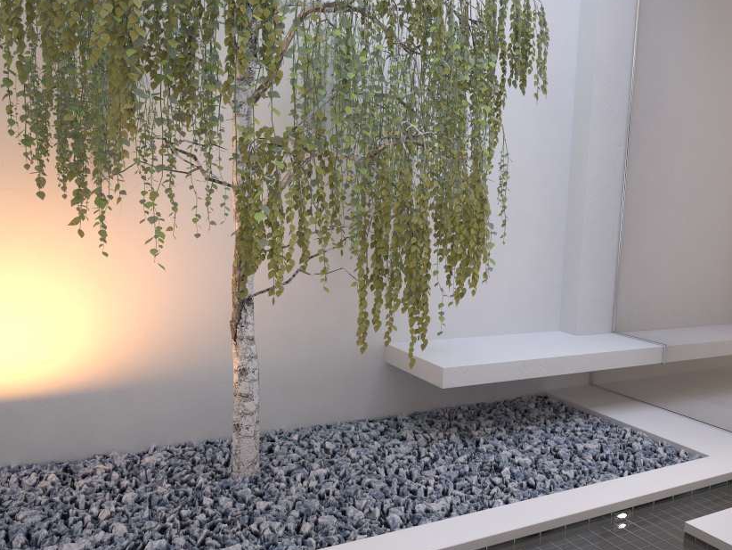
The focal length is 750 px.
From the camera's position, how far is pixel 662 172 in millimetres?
4185

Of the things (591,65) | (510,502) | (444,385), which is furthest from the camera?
(591,65)

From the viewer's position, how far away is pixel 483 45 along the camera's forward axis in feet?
10.2

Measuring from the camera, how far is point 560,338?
14.5ft

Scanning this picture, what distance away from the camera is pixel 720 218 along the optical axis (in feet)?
12.3

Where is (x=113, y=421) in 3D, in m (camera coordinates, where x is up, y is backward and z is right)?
(-0.66, -3.83, -1.07)

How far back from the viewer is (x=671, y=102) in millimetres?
4121

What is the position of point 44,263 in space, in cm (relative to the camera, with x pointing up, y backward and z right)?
(3, -368, -126)

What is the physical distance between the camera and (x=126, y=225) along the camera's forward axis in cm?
377

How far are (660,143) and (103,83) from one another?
2.97m

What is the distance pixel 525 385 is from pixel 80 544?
8.49 ft

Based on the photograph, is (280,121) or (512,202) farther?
(512,202)

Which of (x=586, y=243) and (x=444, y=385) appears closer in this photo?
(x=444, y=385)

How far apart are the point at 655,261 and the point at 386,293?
6.89ft

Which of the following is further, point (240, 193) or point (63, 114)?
point (63, 114)

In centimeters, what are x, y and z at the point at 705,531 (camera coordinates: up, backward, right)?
(-95, -251, 122)

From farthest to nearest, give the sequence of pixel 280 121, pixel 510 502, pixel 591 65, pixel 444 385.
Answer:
pixel 591 65 → pixel 280 121 → pixel 444 385 → pixel 510 502

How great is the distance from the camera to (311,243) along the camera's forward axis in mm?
4059

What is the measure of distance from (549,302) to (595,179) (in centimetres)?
81

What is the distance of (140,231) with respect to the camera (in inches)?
149

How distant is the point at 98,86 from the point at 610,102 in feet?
9.16

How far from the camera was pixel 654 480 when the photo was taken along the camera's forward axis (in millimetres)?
3039

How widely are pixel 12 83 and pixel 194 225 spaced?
0.88 meters
